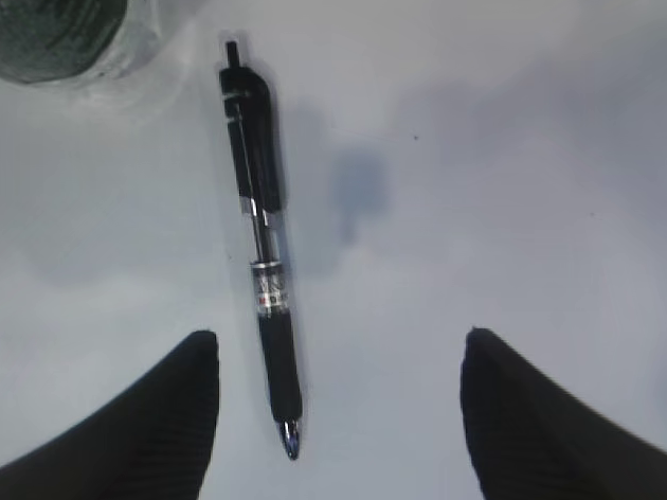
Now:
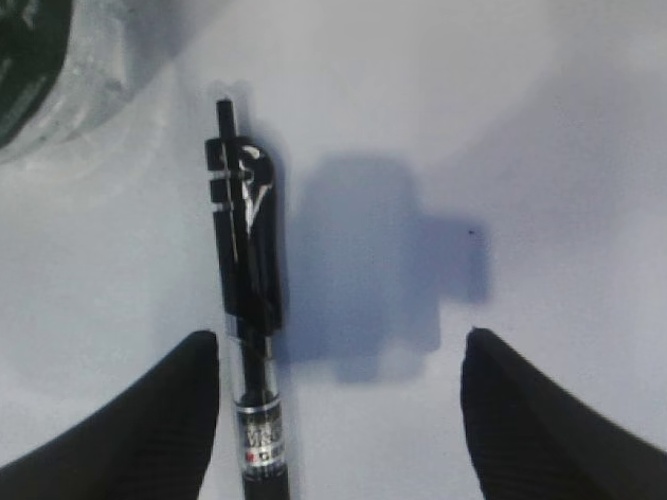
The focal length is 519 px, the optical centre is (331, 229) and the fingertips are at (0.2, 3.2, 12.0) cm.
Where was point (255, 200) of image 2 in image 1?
[257, 113]
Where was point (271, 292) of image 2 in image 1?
[272, 184]
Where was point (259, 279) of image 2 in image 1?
[263, 173]
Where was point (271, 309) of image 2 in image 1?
[273, 195]
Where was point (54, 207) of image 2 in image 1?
[111, 126]
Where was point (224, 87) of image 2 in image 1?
[230, 34]
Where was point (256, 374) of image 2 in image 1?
[264, 238]
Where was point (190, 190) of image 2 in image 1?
[209, 110]
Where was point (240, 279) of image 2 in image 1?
[250, 170]
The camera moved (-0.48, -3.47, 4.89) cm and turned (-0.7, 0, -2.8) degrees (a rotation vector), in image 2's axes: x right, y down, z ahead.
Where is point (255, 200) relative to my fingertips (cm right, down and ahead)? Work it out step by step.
Same point in image 1: (257, 113)
Lens distortion: small
With the camera's turn undone = (257, 113) rotated by (0.7, 0, 2.8) degrees = (263, 103)
Shift in y = 103 - 200 = -97 px
Pixels from centre = 103 - 229 = -126 px
Depth = (focal length × move down - pixels from centre × move ahead) / shift = (519 × (-3.47) - (-126) × 4.89) / (-97) = (-1800.93 - (-616.14)) / (-97) = -1184.79 / (-97) = 12.2 cm
Right of the camera = (x - centre x) × depth / focal length = (255 - 331) × 12.2 / 519 = -1.8 cm
Down from the camera = (y - centre y) × depth / focal length = (200 - 229) × 12.2 / 519 = -0.7 cm
Offset = (right, down, depth) - fingertips = (-1.8, -0.7, 12.2) - (0.2, 3.2, 12.0) = (-2.0, -3.9, 0.2) cm
Would closing now pinch that exact spot? no
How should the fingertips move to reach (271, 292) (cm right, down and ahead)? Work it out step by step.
Same point in image 1: (272, 184)
Lens distortion: small
With the camera's turn undone = (272, 184) rotated by (0.7, 0, 2.8) degrees = (274, 175)
Shift in y = 175 - 292 = -117 px
Pixels from centre = 175 - 229 = -54 px
Depth = (focal length × move down - pixels from centre × move ahead) / shift = (519 × (-3.47) - (-54) × 4.89) / (-117) = (-1800.93 - (-264.06)) / (-117) = -1536.87 / (-117) = 13.1 cm
Right of the camera = (x - centre x) × depth / focal length = (271 - 331) × 13.1 / 519 = -1.5 cm
Down from the camera = (y - centre y) × depth / focal length = (292 - 229) × 13.1 / 519 = 1.6 cm
Offset = (right, down, depth) - fingertips = (-1.5, 1.6, 13.1) - (0.2, 3.2, 12.0) = (-1.7, -1.6, 1.1) cm
Would closing now pinch that exact spot? no
